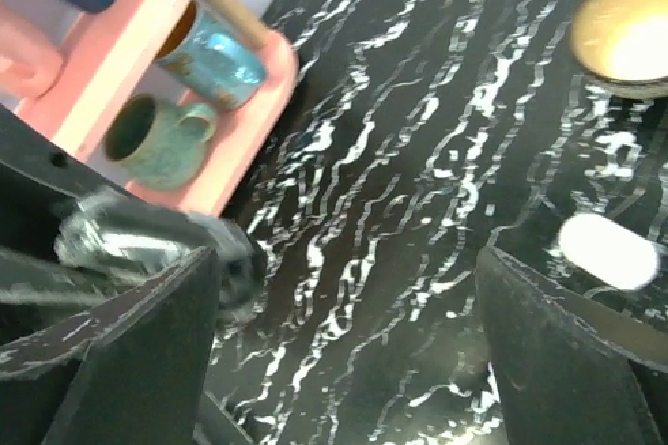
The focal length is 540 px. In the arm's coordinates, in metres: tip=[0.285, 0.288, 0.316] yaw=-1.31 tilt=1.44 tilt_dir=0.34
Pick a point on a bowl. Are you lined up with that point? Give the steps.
Bowl: at (650, 29)
Going straight down, the gripper lands at: (571, 410)
Gap right in the picture: about 0.128 m
Gap up in the picture: about 0.269 m
Picture right, in the arm's axes = (cos(yaw), sin(yaw)) = (cos(-1.31), sin(-1.31)) = (0.258, -0.966)
Picture up, in the arm's axes = (-sin(yaw), cos(yaw)) = (0.966, 0.258)
Move = gap right * picture right + gap up * picture up = 0.128 * (0.258, -0.966) + 0.269 * (0.966, 0.258) = (0.293, -0.054) m
Target = tip + move = (0.285, 0.288) + (0.293, -0.054) = (0.578, 0.234) m
Length of the move = sqrt(0.293^2 + (-0.054)^2) = 0.298 m
Lined up (within 0.02 m)? 0.298 >= 0.02, so no
